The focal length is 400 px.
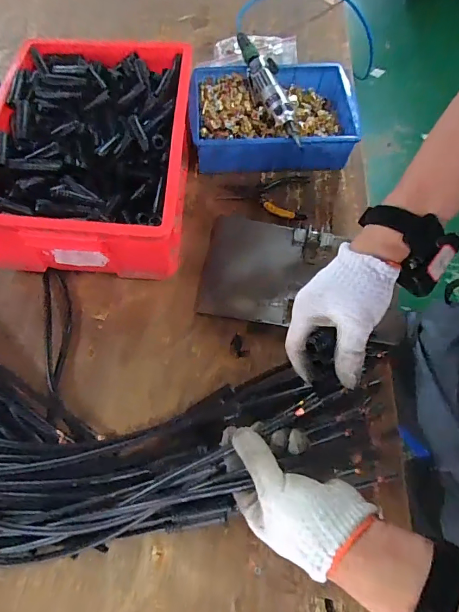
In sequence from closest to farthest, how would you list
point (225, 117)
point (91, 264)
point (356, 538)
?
point (356, 538) → point (91, 264) → point (225, 117)

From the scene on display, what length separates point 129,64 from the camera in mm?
644

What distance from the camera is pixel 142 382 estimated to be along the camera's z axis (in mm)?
575

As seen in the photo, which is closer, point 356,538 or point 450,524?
point 356,538

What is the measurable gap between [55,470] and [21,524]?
0.064 meters

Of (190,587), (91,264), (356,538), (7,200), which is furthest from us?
(91,264)

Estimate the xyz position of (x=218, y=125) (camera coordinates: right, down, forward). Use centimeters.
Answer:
(-2.0, -31.9, 68.6)

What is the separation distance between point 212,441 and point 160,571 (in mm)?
158

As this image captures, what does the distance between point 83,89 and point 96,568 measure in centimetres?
68.9

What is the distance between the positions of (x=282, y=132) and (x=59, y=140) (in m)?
0.369

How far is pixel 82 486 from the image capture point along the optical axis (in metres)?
0.482

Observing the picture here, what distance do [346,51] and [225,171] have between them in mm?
447

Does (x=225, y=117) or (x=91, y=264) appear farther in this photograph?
(x=225, y=117)

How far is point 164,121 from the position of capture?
63.1cm

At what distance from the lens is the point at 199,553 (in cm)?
49.7

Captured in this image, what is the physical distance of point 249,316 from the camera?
2.015 ft

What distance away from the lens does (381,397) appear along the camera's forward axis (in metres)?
0.569

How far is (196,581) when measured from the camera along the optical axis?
48.5cm

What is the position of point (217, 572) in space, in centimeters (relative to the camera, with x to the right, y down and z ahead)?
(-1.5, 31.0, 48.9)

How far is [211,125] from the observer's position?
68.7 centimetres

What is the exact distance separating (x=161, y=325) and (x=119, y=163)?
0.895 ft

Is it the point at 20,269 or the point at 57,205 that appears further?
the point at 20,269

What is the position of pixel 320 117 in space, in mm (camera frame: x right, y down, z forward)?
(167, -350, 726)
